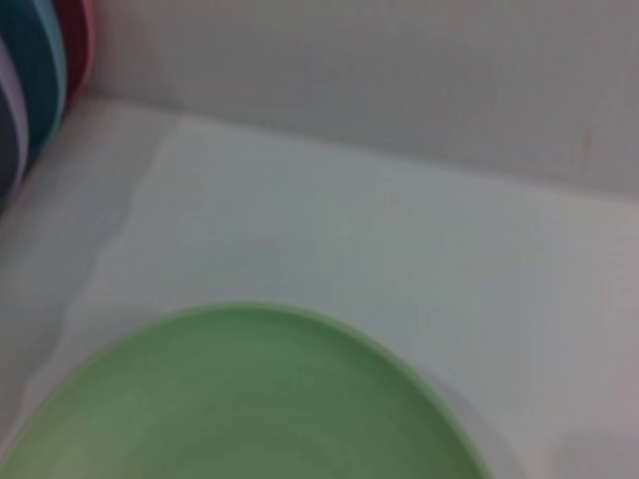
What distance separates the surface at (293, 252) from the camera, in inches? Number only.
14.1
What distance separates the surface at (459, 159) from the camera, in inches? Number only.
14.9
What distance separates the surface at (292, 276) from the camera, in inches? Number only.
13.7
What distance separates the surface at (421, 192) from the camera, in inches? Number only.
14.8
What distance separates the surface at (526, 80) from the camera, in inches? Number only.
12.8
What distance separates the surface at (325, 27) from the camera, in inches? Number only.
13.2
